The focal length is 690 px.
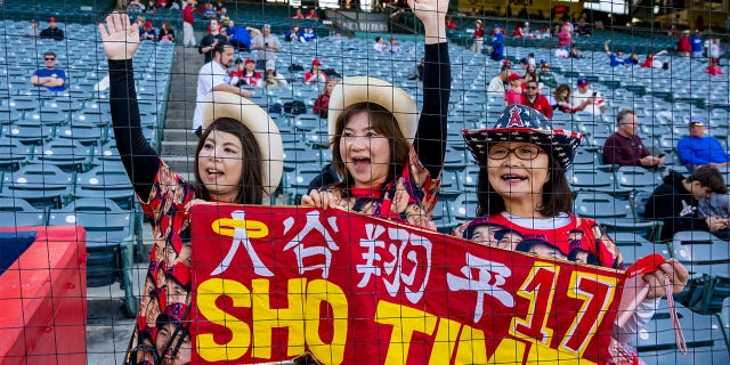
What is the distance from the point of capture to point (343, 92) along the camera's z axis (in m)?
2.42

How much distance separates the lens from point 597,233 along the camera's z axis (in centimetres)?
226

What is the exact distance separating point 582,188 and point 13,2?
39.9ft

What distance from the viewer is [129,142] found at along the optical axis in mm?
2225

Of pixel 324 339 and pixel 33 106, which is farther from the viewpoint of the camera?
pixel 33 106

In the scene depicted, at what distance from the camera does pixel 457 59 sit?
37.9 feet

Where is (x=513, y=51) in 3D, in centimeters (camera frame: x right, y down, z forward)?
(328, -287, 1509)

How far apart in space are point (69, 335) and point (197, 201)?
852 mm

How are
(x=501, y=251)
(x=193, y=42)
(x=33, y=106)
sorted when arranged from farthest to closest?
(x=193, y=42), (x=33, y=106), (x=501, y=251)

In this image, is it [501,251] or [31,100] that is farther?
[31,100]

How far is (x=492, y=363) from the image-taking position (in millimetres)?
2236

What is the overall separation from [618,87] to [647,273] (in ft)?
36.3

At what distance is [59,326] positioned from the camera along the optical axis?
94.1 inches

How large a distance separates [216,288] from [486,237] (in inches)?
35.3

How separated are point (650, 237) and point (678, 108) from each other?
565cm

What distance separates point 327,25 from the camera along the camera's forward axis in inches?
639

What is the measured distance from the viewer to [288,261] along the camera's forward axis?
7.50 feet

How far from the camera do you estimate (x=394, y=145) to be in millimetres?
2322

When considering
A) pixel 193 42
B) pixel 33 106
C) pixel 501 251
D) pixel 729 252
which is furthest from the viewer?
pixel 193 42

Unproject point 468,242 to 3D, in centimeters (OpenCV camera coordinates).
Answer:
(34, 20, 223)

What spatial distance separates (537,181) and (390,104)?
0.57 meters

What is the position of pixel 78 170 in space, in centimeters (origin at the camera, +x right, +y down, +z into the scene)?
(-238, -10, 568)
